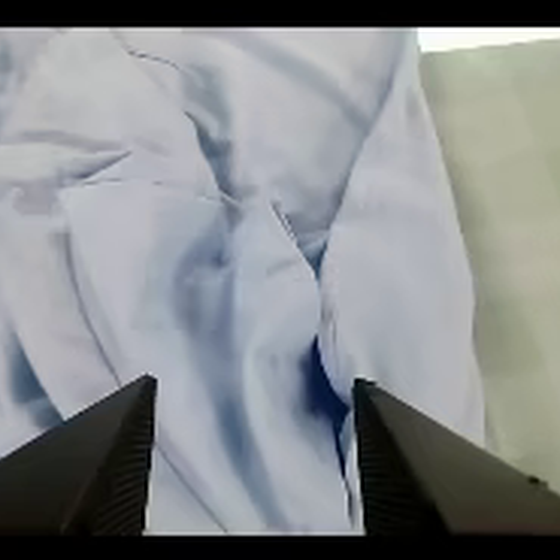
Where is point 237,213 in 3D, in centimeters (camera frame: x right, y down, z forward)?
(-2.1, -3.3, 35.7)

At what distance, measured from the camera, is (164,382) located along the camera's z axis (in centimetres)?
32.3

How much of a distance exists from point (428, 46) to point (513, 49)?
4.7cm

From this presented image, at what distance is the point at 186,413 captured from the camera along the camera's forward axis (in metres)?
0.322

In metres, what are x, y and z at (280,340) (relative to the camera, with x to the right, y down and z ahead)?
(0.000, 0.028, 0.333)

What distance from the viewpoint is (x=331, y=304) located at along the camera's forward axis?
343mm

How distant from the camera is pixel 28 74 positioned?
0.378 metres

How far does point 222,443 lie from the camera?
320mm

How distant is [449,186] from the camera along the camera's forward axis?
380 mm

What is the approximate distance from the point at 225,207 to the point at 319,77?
3.57 inches

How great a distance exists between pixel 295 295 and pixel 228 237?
0.145 feet

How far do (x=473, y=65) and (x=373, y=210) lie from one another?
0.111m

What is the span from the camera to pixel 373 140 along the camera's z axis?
37.5cm

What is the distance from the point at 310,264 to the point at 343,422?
0.079 meters

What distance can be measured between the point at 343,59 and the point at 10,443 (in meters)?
0.255

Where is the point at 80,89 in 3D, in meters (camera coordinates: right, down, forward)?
(-0.103, -0.099, 0.377)

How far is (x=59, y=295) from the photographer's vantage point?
33.8cm

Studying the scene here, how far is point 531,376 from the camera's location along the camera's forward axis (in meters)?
0.346
